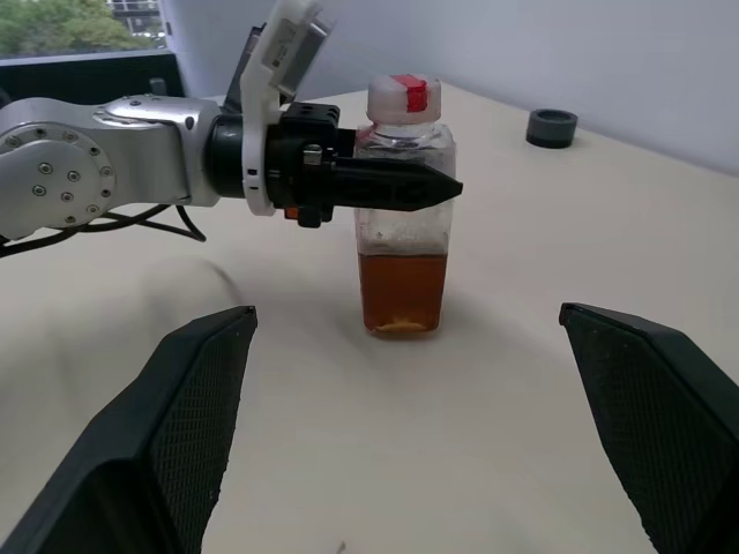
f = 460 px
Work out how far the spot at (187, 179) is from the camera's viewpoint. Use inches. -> About 10.2in.
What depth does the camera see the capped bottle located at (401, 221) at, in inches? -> About 10.1in.
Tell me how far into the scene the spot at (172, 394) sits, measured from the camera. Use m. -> About 0.064m.
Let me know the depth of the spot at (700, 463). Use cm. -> About 6.2cm.
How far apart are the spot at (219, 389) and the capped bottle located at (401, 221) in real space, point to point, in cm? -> About 19.0cm.
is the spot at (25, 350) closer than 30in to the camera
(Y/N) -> Y.
